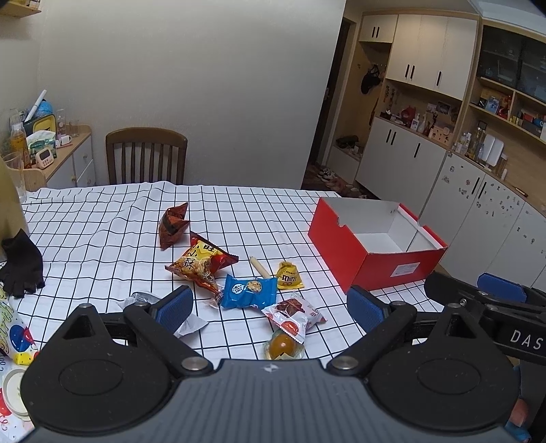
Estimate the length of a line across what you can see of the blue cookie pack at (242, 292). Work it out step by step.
True size ≈ 8.8 cm
Opposite edges: (223, 291), (276, 294)
Size in pixels = √((276 − 223)² + (294 − 291)²) = 53 px
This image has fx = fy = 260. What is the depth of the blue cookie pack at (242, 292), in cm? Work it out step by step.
Depth = focal length × true size / size in pixels = 260 × 8.8 / 53 = 43.2 cm
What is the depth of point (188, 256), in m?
0.410
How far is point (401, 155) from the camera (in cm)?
216.9
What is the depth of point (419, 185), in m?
2.006
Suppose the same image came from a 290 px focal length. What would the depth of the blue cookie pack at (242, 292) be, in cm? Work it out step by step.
Depth = focal length × true size / size in pixels = 290 × 8.8 / 53 = 48.2 cm
